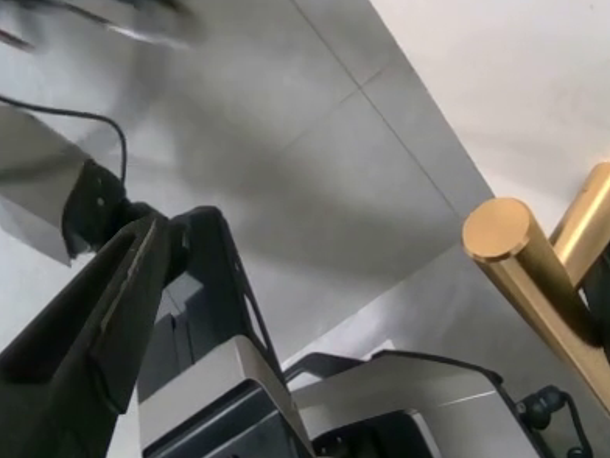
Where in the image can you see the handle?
(543,285)

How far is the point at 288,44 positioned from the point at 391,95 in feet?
0.49

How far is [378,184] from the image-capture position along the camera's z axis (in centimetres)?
74.2

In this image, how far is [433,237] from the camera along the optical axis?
0.84 metres

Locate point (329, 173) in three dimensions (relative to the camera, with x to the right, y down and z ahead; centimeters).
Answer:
(3.5, -7.8, 71.9)

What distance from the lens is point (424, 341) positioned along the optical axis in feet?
2.81

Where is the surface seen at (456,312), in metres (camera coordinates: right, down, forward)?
(0.256, 0.140, 0.839)

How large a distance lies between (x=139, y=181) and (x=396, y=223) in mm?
385

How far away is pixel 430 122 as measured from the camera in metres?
0.68

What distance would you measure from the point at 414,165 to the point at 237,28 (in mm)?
310

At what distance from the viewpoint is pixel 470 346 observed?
0.81 m

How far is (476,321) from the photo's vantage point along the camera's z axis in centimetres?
82.3

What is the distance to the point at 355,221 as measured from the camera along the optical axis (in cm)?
78.9

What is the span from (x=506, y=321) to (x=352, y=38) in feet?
1.62

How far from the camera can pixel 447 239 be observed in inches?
33.17
